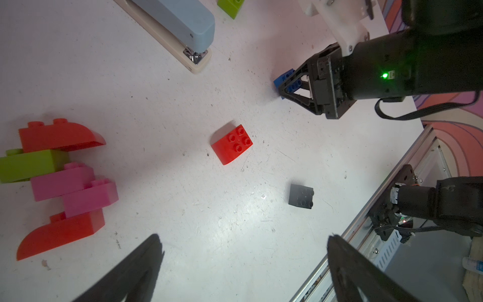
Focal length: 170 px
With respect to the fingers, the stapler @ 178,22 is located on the left.
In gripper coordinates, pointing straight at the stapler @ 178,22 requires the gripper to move up.
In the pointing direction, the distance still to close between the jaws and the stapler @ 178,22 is 0.147 m.
